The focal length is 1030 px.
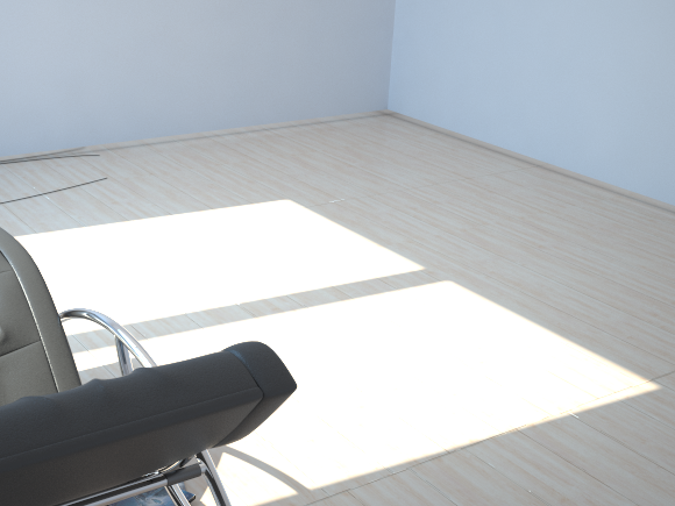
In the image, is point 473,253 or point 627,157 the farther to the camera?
point 627,157

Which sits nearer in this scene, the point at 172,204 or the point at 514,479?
the point at 514,479

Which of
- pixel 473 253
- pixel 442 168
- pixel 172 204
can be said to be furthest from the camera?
pixel 442 168

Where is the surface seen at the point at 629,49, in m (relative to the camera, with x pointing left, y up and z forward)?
(-1.73, 1.21, 6.23)

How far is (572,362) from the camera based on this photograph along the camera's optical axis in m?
4.24

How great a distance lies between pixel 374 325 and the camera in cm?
446

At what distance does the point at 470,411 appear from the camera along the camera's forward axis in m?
3.81

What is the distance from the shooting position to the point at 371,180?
6450 mm

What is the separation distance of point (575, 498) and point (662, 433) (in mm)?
598

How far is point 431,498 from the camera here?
328 cm

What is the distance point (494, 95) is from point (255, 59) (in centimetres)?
169

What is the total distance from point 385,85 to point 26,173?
9.99 ft

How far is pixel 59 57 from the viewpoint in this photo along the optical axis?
252 inches

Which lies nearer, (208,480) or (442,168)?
(208,480)

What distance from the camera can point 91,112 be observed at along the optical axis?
6.64 meters

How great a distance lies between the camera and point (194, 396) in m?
1.91

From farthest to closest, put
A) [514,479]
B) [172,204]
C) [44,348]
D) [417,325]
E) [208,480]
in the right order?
[172,204] → [417,325] → [514,479] → [44,348] → [208,480]

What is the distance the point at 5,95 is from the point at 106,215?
1.30 m

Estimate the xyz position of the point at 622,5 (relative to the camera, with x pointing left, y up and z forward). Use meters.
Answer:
(-1.69, 1.48, 6.21)

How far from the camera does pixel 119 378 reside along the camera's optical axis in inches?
75.3

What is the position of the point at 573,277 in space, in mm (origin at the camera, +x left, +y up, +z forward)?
(-1148, -118, 5113)

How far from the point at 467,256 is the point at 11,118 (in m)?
3.01

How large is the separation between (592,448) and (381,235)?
7.05ft
